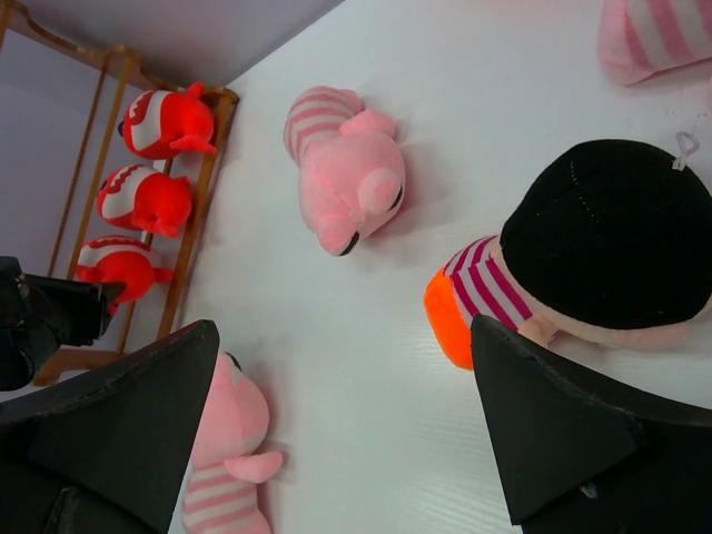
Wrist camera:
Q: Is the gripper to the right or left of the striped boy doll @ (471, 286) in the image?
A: Left.
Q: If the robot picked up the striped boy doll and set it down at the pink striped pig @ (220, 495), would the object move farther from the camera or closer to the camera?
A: Farther.
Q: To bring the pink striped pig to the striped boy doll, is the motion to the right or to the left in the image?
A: Right.
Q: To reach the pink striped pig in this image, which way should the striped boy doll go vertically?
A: Down.
